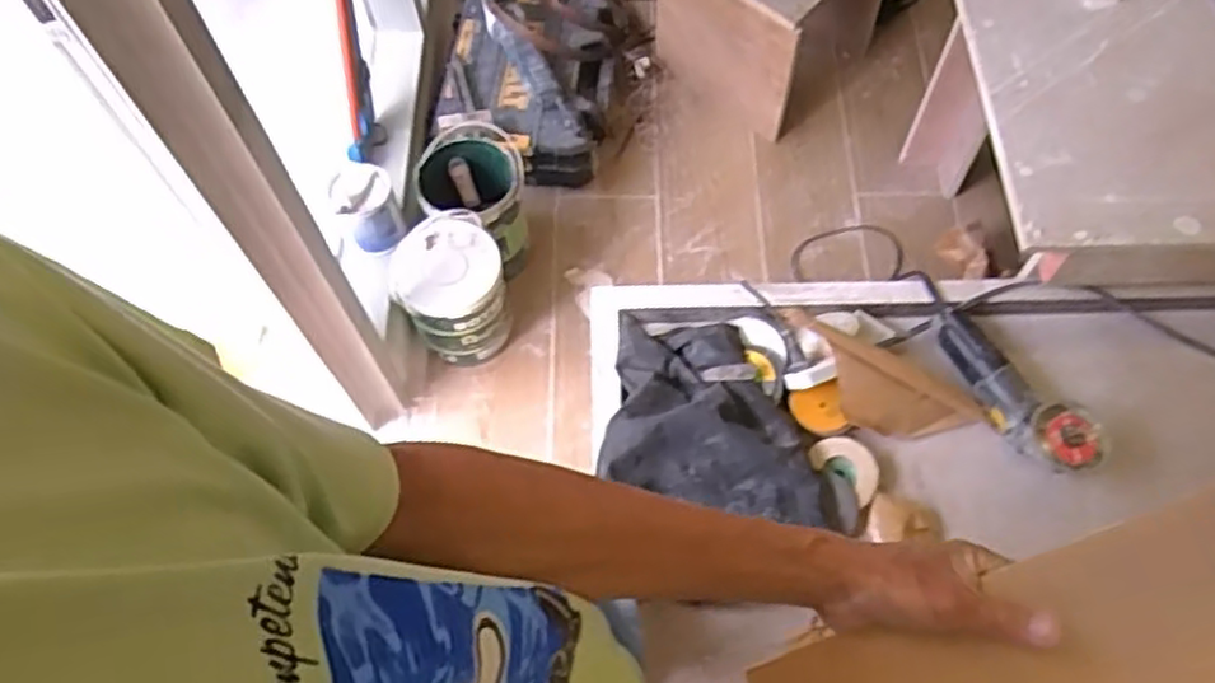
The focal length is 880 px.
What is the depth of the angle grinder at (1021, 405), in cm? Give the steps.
Opposite edges: (937, 326), (1100, 461)
Actual span ≈ 28.0 cm
Apparent span = √((1100 - 937)² + (461 - 326)²) = 212 px
Distance = focal length × actual span / apparent span = 880 × 28.0 / 212 = 116.2 cm
